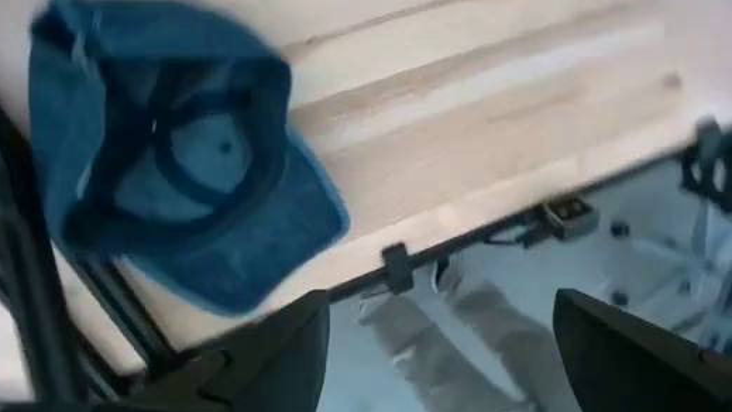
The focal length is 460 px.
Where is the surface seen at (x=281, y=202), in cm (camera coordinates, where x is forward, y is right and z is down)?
(38.5, -6.9, -0.2)

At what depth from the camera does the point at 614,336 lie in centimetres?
7.8

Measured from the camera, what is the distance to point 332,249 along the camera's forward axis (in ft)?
1.458

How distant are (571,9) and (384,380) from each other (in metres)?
1.589

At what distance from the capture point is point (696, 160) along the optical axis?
1.794 feet

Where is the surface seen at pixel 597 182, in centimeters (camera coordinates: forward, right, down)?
(51.3, 26.9, -2.7)

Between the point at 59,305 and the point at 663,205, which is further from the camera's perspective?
the point at 663,205

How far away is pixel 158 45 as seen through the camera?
0.285 metres

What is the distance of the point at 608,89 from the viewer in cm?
46.3

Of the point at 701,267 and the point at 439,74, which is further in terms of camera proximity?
the point at 701,267

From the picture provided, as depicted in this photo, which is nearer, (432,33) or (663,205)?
(432,33)

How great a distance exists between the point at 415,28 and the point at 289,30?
10.2cm

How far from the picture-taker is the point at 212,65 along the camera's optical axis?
306 mm

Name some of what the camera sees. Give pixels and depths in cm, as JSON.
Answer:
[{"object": "table", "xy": [408, 241], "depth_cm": 46.8}]

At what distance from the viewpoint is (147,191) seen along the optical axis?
1.075ft

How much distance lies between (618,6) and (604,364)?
17.89 inches

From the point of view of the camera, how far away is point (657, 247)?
5.905ft

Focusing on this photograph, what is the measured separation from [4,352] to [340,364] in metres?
1.370
